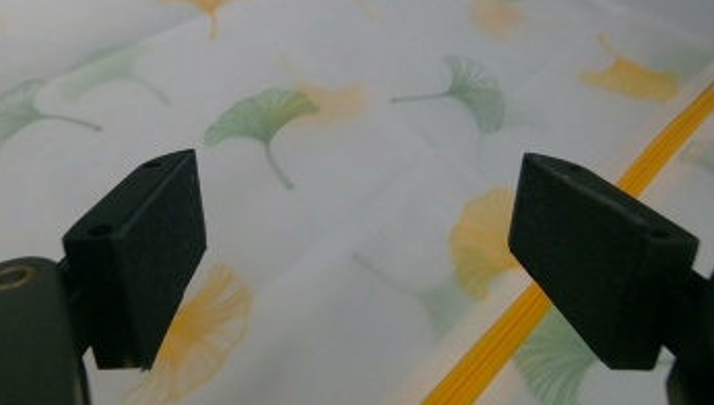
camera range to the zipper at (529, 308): 17 cm
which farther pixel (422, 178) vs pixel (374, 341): pixel (422, 178)
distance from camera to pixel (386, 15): 28 cm
